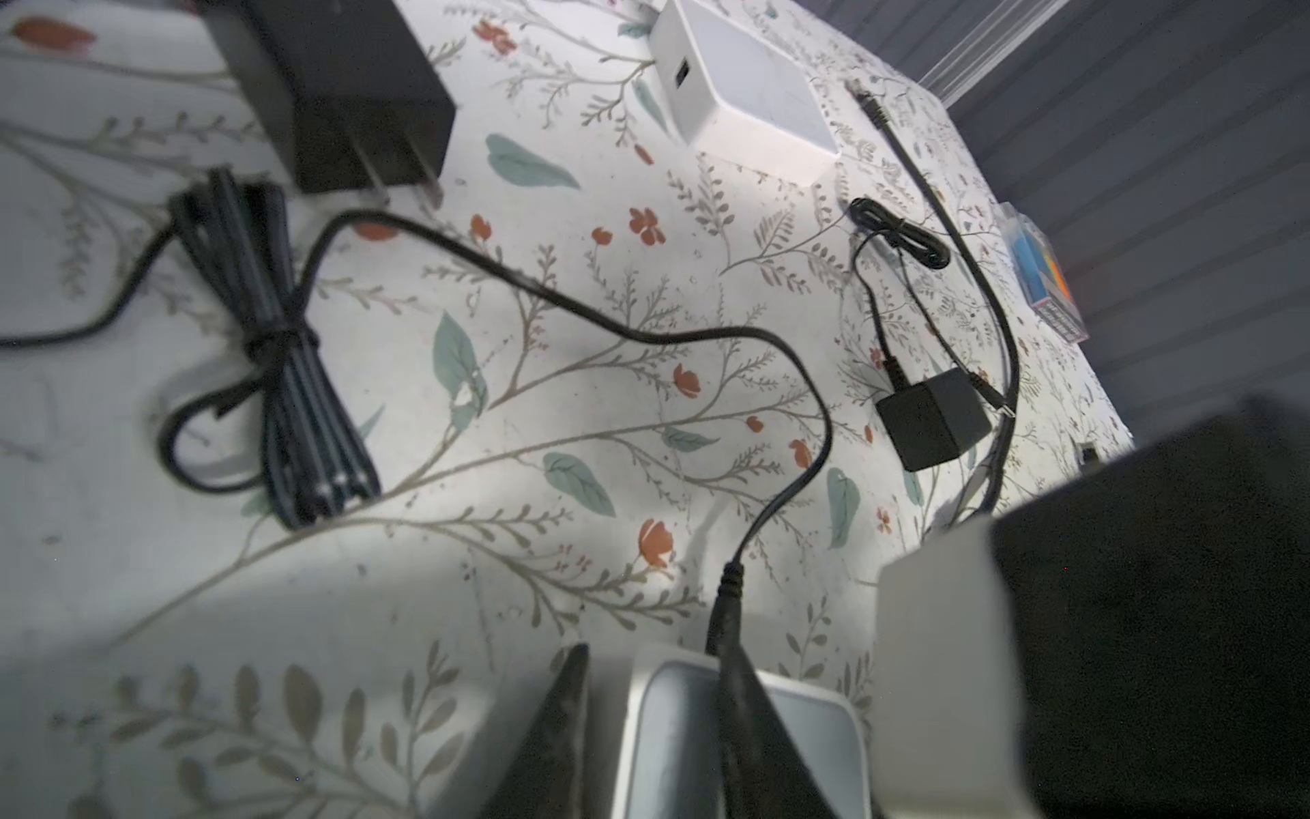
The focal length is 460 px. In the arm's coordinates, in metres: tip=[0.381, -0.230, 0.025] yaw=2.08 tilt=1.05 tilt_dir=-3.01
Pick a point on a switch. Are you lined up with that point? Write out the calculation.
Switch: pixel (674, 738)
Going straight down, the gripper lands at: (651, 675)
Gap right in the picture ≈ 0.002 m
Gap up in the picture ≈ -0.009 m
Picture right, in the arm's axes = (cos(yaw), sin(yaw)) = (cos(2.08), sin(2.08)) = (-0.487, 0.873)
Picture up, in the arm's axes = (-sin(yaw), cos(yaw)) = (-0.873, -0.487)
Move = gap right × picture right + gap up × picture up = 0.002 × (-0.487, 0.873) + (-0.009) × (-0.873, -0.487) = (0.007, 0.006) m
Target = tip + move = (0.381, -0.230) + (0.007, 0.006) = (0.388, -0.224) m
Length of the move = √(0.007² + 0.006²) = 0.009 m
Lined up (within 0.02 m)? 0.009 < 0.02, so yes
